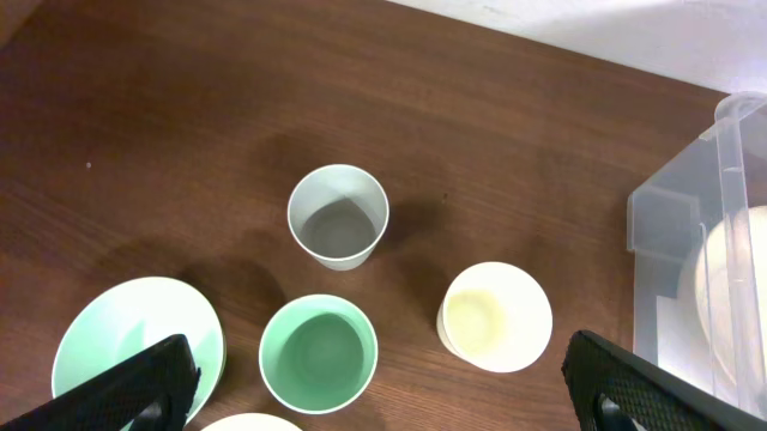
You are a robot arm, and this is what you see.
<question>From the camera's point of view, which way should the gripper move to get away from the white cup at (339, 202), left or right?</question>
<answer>right</answer>
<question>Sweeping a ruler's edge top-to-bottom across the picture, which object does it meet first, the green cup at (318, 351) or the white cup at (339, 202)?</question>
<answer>the white cup</answer>
